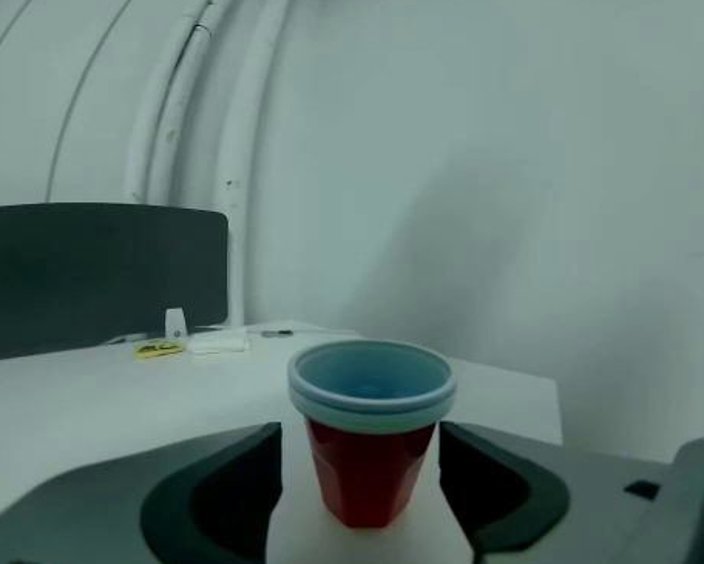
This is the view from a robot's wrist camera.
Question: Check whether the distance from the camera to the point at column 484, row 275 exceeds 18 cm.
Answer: Yes.

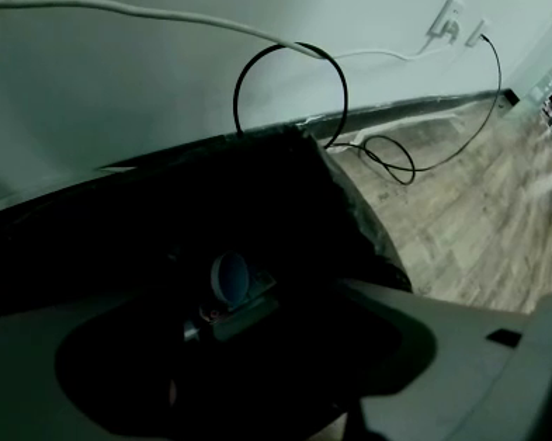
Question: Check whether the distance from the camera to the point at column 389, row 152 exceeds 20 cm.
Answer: Yes.

